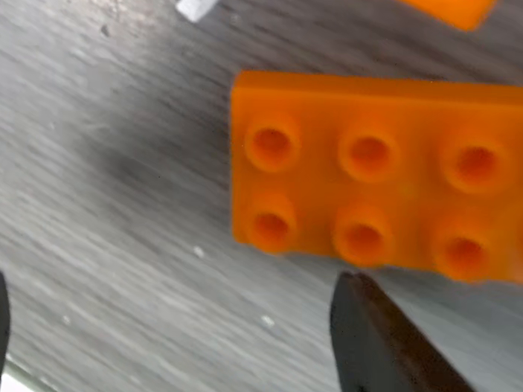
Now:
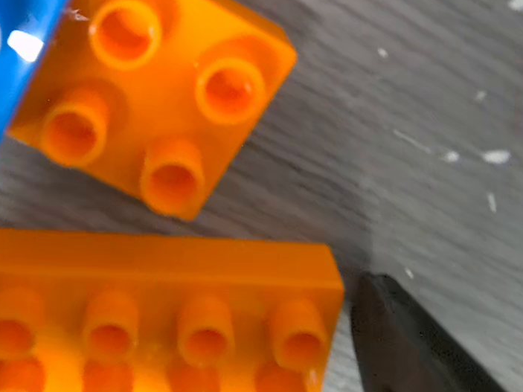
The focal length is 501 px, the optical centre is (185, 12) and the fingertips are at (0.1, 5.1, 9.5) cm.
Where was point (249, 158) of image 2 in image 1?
out of view
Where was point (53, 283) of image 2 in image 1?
[309, 107]
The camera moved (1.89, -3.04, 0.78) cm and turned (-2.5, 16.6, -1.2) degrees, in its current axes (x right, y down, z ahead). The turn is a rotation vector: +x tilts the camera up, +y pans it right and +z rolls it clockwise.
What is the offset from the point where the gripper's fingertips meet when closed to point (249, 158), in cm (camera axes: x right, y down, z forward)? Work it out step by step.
Match in image 1: out of view, so can't triangulate
Depth by eye ≈ 8.6 cm
Right of the camera ≈ 1.1 cm
Down from the camera ≈ 2.3 cm
Offset = (right, down, depth) - fingertips = (1.1, 2.3, 8.6) - (0.1, 5.1, 9.5) = (1.0, -2.8, -0.9) cm
Would closing now pinch that exact spot? no
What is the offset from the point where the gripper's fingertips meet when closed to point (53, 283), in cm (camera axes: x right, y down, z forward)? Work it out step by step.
Match in image 1: (309, 107)
Lens distortion: small
Corrected for the turn = (309, 107) rotated by (2.5, -16.6, 1.2) degrees = (159, 83)
Parallax in y = 83 - 283 = -200 px
Pixels from centre = 83 - 12 = 71 px
Depth = (focal length * move down - pixels from centre * move ahead) / parallax = (501 * (-3.04) - 71 * 0.78) / (-200) = (-1523.04 - 55.38) / (-200) = -1578.42 / (-200) = 7.9 cm
Right of the camera ≈ -2.1 cm
Down from the camera ≈ 4.0 cm
Offset = (right, down, depth) - fingertips = (-2.1, 4.0, 7.9) - (0.1, 5.1, 9.5) = (-2.2, -1.1, -1.6) cm
Would closing now pinch that exact spot? maybe
